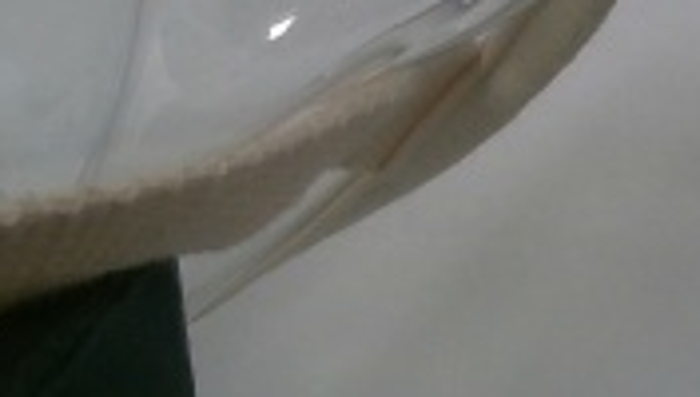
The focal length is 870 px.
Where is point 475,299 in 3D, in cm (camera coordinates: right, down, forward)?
(3.4, 2.7, 22.9)

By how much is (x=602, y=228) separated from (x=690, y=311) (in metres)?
0.04

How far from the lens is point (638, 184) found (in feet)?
0.89

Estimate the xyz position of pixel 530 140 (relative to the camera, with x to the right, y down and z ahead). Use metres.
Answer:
(0.062, -0.020, 0.288)

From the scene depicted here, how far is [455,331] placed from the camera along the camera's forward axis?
0.22m

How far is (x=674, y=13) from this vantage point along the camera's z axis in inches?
14.52

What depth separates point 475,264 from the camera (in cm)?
23.9

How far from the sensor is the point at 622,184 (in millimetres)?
271

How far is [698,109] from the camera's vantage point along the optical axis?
0.31 m

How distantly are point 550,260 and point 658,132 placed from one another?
85 millimetres

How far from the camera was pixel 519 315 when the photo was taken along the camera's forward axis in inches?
8.82

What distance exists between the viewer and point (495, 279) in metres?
0.23
